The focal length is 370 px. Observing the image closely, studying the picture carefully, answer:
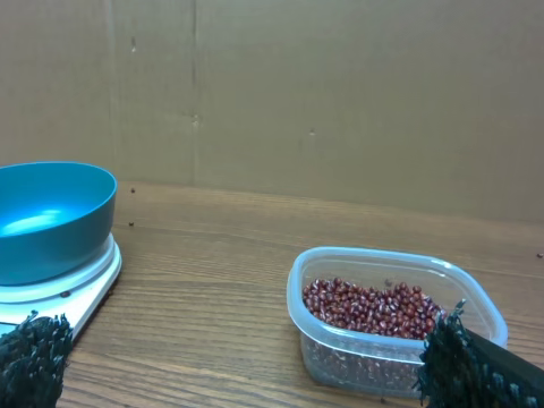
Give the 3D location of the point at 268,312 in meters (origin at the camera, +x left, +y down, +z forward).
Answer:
(0.004, 0.109, 0.370)

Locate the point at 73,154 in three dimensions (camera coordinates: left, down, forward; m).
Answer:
(0.358, -0.089, 0.638)

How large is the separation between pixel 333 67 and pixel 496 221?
0.36 meters

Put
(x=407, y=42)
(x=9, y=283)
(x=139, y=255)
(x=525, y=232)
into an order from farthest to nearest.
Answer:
(x=525, y=232) > (x=407, y=42) > (x=139, y=255) > (x=9, y=283)

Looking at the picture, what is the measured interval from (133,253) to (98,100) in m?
0.30

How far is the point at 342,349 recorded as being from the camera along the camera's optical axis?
0.828ft

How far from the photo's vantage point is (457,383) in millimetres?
85

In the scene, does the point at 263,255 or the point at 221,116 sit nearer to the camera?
the point at 263,255

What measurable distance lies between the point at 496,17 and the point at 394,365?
0.49 metres

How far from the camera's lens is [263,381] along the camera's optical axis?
296 millimetres

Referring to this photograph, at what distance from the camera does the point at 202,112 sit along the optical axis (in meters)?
0.59

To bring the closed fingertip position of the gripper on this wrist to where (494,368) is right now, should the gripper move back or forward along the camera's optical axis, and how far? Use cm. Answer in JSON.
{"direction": "back", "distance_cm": 2.2}

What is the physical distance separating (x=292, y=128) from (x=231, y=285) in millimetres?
291

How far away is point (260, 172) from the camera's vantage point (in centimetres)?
62.5

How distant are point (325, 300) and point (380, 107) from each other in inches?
13.93

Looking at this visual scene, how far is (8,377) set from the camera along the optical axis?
0.07 meters

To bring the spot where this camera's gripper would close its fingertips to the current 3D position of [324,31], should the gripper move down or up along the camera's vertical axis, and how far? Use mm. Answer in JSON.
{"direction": "up", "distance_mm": 283}

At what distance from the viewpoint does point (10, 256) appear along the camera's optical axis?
0.28 m

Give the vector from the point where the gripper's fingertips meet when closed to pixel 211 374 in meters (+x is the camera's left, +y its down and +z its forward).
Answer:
(0.044, 0.105, 0.202)

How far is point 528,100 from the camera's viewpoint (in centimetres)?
54.8

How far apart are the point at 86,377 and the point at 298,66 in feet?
1.56

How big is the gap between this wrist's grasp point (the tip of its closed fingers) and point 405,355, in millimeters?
191

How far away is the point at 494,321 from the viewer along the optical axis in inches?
11.04

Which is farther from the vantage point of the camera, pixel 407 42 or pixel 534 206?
pixel 534 206

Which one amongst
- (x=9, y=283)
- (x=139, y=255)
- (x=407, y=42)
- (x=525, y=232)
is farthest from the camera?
(x=525, y=232)

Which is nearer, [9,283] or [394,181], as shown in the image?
[9,283]

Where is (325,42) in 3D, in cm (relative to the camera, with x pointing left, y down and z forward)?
(-7.8, -23.5, 53.6)
